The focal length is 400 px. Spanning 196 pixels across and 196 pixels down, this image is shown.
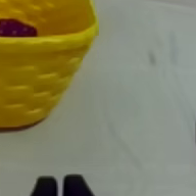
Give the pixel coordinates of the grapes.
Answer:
(10, 27)

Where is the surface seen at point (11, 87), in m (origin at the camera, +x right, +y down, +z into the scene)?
(-0.077, -0.010, 0.347)

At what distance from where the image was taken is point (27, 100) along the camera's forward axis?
0.367m

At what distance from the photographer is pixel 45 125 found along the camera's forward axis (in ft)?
1.353

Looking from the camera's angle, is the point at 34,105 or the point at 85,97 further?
the point at 85,97

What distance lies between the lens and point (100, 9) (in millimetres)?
650

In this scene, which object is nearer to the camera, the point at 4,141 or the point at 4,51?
the point at 4,51

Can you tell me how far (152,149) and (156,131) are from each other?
3.2cm

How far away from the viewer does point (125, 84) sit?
1.636ft

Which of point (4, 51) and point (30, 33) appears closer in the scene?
point (4, 51)

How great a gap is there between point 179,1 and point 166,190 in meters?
0.459

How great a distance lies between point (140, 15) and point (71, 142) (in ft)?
1.082

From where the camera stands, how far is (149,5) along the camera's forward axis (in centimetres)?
69.9

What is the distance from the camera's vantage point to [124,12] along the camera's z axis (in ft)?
2.151

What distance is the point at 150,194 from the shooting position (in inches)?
14.54

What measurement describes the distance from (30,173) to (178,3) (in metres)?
0.502

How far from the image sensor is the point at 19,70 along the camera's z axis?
1.097ft

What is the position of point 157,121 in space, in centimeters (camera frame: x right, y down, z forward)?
(6.9, 2.7, 45.4)
